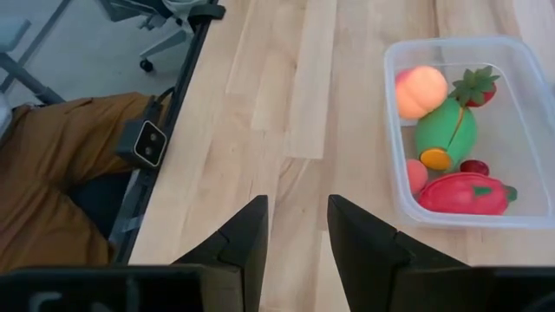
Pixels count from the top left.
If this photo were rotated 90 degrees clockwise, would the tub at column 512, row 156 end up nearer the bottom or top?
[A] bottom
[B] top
A
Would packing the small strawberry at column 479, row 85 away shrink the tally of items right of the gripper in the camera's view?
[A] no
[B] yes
B
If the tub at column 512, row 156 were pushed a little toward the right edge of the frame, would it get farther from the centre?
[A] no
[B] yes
B
